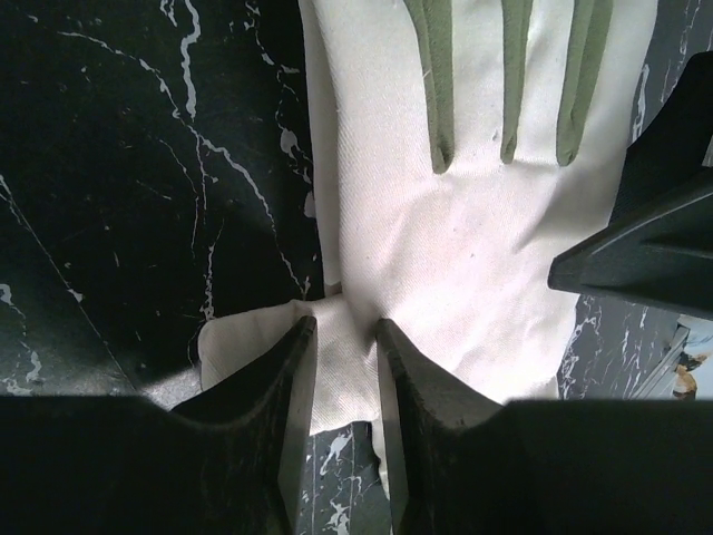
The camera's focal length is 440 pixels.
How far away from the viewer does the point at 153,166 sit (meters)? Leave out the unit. 0.107
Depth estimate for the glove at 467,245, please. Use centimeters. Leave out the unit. 16.0
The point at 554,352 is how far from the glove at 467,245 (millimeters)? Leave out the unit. 113
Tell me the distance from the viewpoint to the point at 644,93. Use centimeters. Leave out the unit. 25.7
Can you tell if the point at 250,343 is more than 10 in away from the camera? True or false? false
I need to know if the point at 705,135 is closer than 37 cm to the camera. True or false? true
